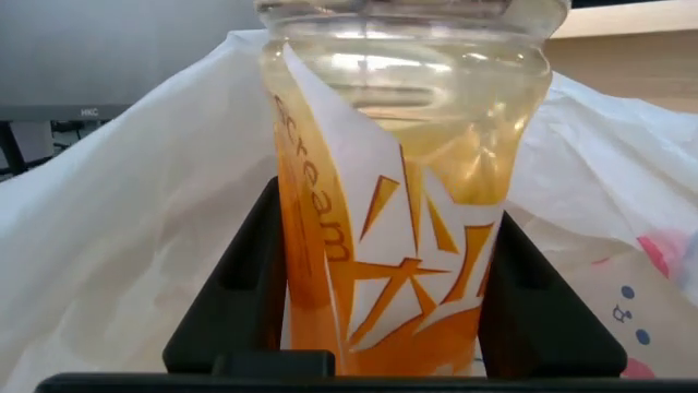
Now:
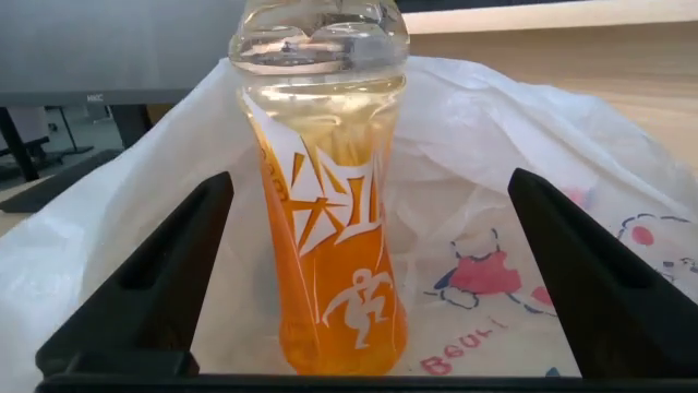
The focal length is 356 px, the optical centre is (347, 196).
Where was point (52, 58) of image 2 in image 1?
[47, 66]
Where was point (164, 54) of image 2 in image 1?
[168, 64]
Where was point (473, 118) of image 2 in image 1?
[539, 137]
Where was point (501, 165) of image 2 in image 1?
[571, 196]
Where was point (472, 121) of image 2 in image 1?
[538, 141]
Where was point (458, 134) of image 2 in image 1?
[520, 157]
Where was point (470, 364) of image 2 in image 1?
out of view
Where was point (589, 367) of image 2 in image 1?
on the gripper
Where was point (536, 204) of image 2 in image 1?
on the gripper
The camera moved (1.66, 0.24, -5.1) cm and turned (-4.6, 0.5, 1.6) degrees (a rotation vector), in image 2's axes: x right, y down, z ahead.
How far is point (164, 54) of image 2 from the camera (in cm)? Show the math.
In image 1: (168, 64)
Lens distortion: small
Without the rotation = (168, 64) rotated by (4.6, -0.5, -1.6) degrees = (154, 35)
Parallax in y = 35 − 54 = -19 px
Pixels from centre = 35 − 196 = -161 px
Depth = (focal length × move down − pixels from centre × move ahead) / parallax = (356 × 0.24 − (-161) × (-5.1)) / (-19) = (85.44 − 821.1) / (-19) = -735.66 / (-19) = 38.7 cm
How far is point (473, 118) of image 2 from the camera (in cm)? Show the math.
In image 1: (539, 137)
Lens distortion: small
Without the rotation = (539, 137) rotated by (4.6, -0.5, -1.6) degrees = (536, 102)
Parallax in x = 536 − 473 = 63 px
Pixels from centre = 536 − 347 = 189 px
Depth = (focal length × move right − pixels from centre × move ahead) / parallax = (356 × 1.66 − 189 × (-5.1)) / 63 = (590.96 − (-963.9)) / 63 = 1554.86 / 63 = 24.7 cm
